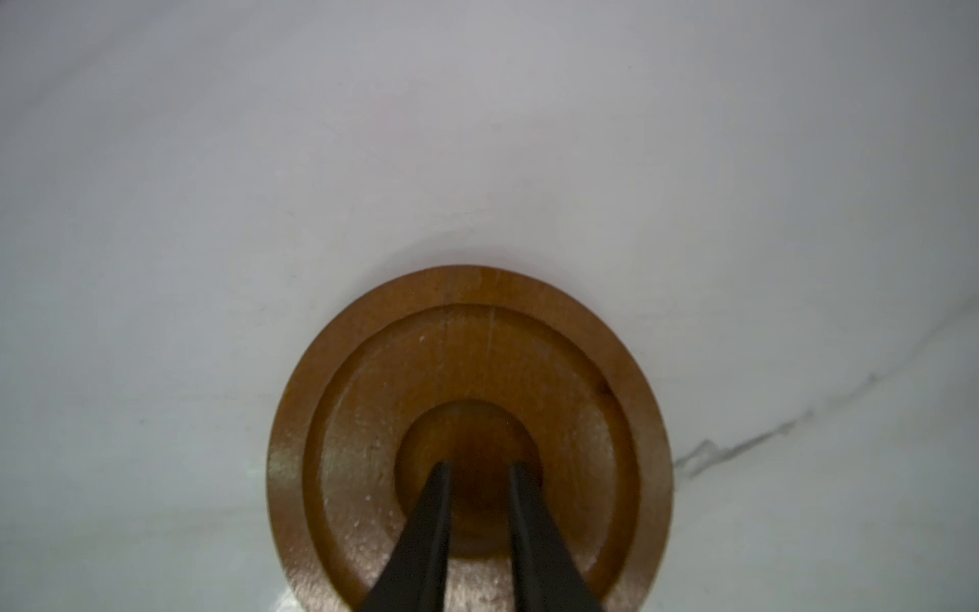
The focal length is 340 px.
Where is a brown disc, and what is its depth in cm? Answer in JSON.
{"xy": [464, 366], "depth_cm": 9.0}
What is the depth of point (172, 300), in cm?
10.1
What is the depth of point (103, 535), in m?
0.102
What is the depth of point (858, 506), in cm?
9.4
